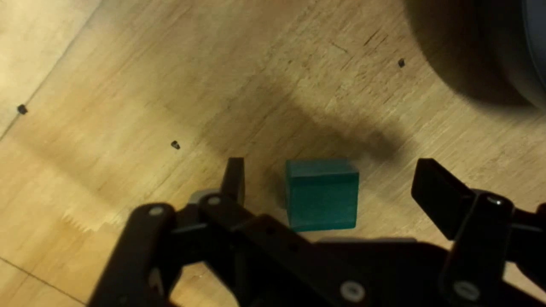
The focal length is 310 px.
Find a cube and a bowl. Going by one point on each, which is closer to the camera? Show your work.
Cube: pixel (323, 200), depth ≈ 17.4 cm
Bowl: pixel (513, 60), depth ≈ 14.6 cm
Compare the depths: 14.6 < 17.4
Closer: bowl
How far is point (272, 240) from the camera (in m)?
0.087
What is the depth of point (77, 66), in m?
0.179
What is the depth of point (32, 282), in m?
0.218
